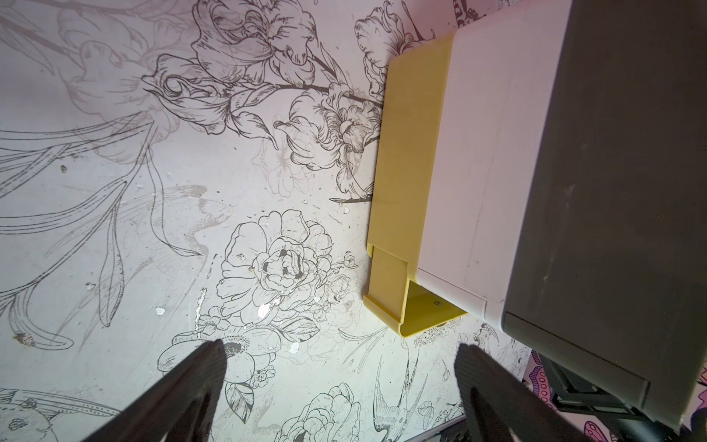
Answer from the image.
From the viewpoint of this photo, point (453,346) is 42.2 cm away.
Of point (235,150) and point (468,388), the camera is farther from point (235,150).
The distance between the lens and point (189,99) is 17.2 cm.
